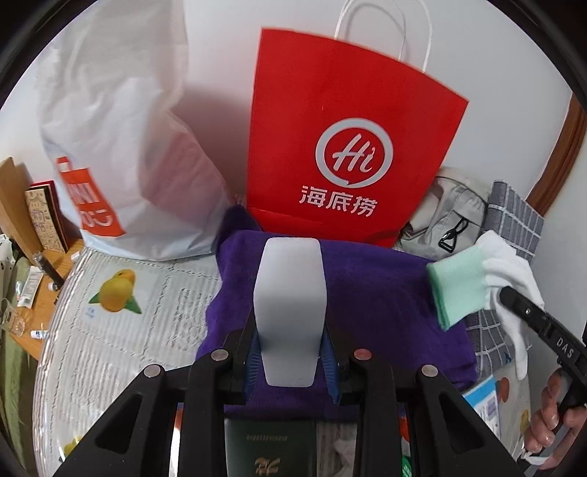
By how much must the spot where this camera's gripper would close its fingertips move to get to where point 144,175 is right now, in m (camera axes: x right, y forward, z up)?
(-0.117, 0.016, 0.099)

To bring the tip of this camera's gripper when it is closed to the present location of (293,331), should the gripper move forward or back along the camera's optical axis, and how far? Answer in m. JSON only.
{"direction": "back", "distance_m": 0.034}

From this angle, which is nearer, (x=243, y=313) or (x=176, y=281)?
(x=243, y=313)

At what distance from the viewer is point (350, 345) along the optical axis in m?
0.082

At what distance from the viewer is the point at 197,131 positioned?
282 millimetres

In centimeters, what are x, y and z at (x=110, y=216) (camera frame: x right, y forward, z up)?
(-17.3, 16.5, 3.7)

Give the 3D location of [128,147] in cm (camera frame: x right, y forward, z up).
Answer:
(-12.2, 12.3, 8.1)

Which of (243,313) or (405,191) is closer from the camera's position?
(243,313)

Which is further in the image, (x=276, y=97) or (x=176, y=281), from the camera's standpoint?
(x=176, y=281)

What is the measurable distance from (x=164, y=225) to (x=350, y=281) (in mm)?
238

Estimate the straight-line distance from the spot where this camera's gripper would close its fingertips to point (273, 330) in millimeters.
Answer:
35

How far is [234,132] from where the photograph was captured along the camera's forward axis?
288 mm

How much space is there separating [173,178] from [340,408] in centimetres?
26.4

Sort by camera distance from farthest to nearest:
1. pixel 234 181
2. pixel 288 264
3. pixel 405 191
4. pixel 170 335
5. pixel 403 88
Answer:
pixel 234 181
pixel 405 191
pixel 170 335
pixel 403 88
pixel 288 264

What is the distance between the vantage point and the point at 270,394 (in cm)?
17.8

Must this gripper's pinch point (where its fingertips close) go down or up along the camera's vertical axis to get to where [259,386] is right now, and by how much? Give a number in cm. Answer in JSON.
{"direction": "down", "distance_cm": 8.9}

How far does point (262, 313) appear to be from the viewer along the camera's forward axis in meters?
0.091

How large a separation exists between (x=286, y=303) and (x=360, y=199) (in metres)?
0.210

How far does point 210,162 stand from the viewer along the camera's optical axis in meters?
0.232

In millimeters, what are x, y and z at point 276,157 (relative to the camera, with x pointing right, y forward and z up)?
(-15, 227, 105)

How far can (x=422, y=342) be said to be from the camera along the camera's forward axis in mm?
253

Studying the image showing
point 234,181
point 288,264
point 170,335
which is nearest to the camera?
point 288,264

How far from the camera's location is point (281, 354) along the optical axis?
106mm

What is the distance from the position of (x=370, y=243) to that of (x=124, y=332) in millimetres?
350

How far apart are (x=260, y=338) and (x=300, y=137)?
0.192m

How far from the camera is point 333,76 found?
15.4cm

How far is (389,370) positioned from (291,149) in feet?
0.710
